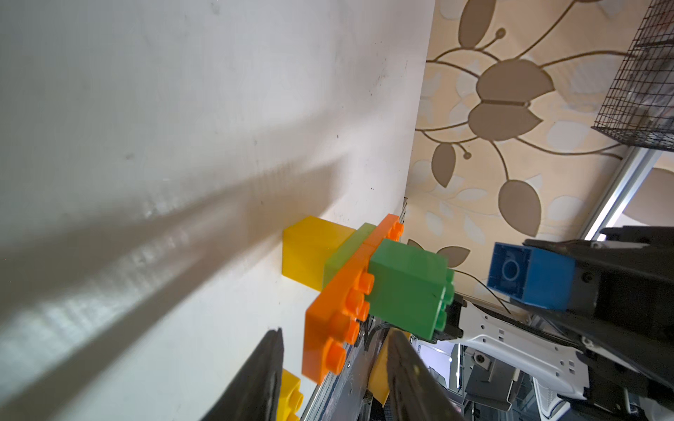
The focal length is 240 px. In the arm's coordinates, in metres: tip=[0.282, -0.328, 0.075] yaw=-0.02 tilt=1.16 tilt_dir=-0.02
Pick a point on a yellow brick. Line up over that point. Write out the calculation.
Yellow brick: at (310, 251)
Where the gripper would land: (228, 295)
Offset right in the picture ≈ 0.042 m
Offset up in the picture ≈ 0.003 m
Picture right, in the arm's axes = (cos(yaw), sin(yaw)) = (cos(-0.02), sin(-0.02)) = (1.000, -0.020)
Picture up, in the arm's axes = (-sin(yaw), cos(yaw)) = (0.020, 1.000)
Move = offset right × picture right + offset up × picture up = 0.042 × (1.000, -0.020) + 0.003 × (0.020, 1.000) = (0.042, 0.002) m
Goal = tip + move = (0.282, -0.328) + (0.042, 0.002) = (0.324, -0.326) m
Length of the move = √(0.042² + 0.002²) = 0.042 m
Lined up before moving (within 0.02 m)? 0.042 ≥ 0.02, so no
